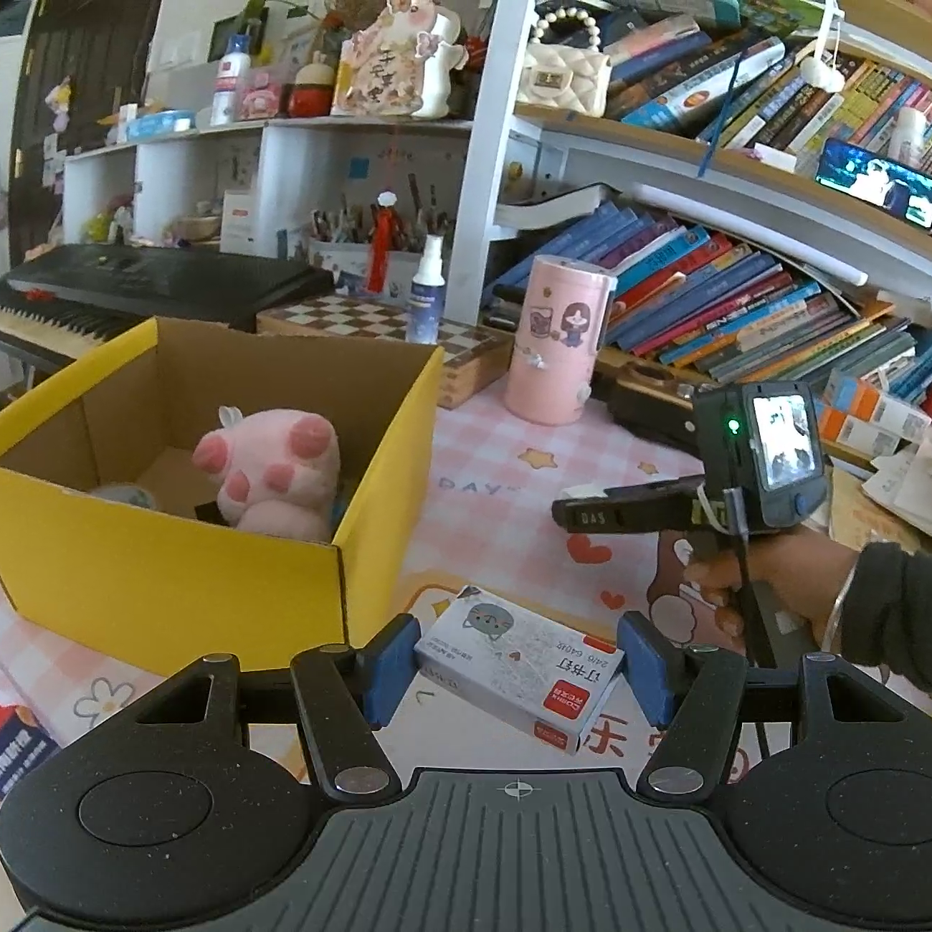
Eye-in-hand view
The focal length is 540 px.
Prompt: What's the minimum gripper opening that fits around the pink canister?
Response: Probably around 0.079 meters.

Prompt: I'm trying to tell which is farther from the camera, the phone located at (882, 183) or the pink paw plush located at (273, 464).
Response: That would be the phone.

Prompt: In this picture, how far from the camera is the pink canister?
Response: Roughly 0.464 meters.

